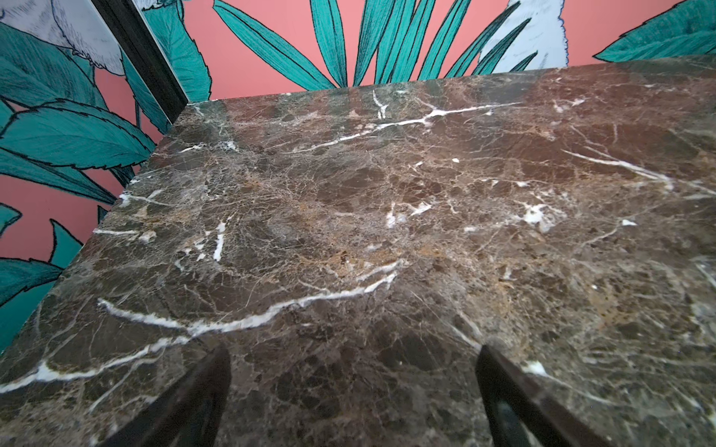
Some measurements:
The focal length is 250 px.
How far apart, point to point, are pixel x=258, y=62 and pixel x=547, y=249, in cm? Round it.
It's about 42 cm.
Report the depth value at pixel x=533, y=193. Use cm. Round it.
About 22 cm.
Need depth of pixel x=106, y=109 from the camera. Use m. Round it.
Approximately 0.31 m.
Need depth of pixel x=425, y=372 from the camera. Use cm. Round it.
Estimated at 15 cm.
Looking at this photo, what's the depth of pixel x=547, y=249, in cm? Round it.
Roughly 19 cm.
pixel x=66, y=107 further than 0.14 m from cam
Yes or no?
yes
